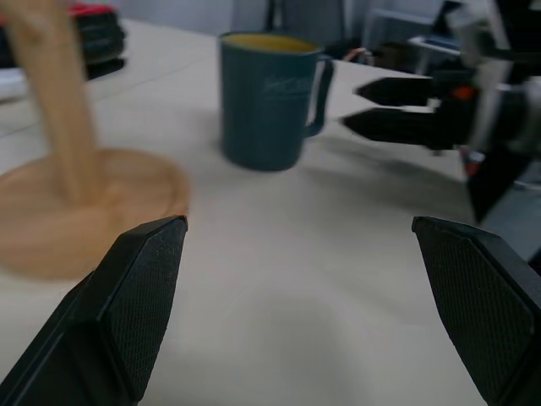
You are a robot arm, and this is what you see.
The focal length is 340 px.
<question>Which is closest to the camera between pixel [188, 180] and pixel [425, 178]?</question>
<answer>pixel [188, 180]</answer>
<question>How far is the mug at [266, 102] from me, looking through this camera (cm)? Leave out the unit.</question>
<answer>24</answer>
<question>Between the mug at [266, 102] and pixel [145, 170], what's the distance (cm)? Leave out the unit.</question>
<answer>10</answer>
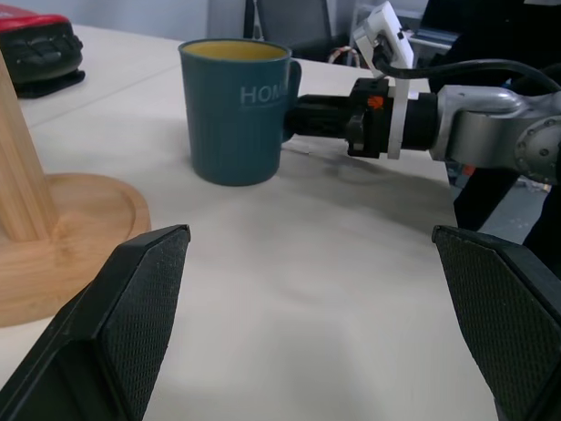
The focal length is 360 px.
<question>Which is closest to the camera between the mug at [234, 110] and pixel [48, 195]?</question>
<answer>pixel [48, 195]</answer>
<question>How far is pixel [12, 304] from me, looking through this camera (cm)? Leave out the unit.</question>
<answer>17</answer>
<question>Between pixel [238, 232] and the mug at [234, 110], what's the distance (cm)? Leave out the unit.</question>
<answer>8</answer>
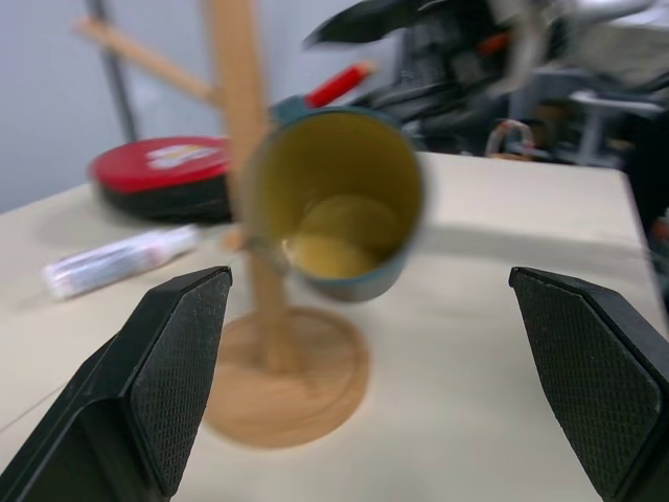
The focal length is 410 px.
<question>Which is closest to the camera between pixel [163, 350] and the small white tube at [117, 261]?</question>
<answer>pixel [163, 350]</answer>
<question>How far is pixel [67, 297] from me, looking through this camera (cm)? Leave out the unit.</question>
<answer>38</answer>
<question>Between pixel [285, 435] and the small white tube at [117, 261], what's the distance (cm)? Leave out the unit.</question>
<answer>26</answer>
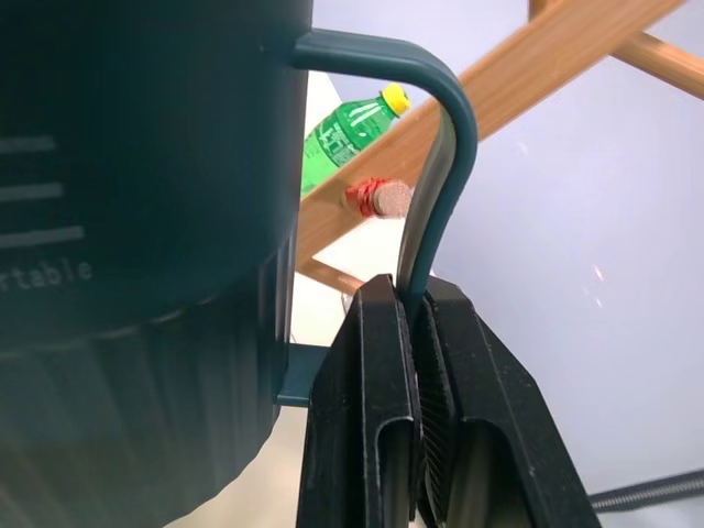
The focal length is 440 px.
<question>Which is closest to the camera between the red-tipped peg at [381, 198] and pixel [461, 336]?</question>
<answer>pixel [461, 336]</answer>
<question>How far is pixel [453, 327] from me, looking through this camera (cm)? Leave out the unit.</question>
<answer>7</answer>
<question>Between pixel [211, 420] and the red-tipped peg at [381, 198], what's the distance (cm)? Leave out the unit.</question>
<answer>11</answer>
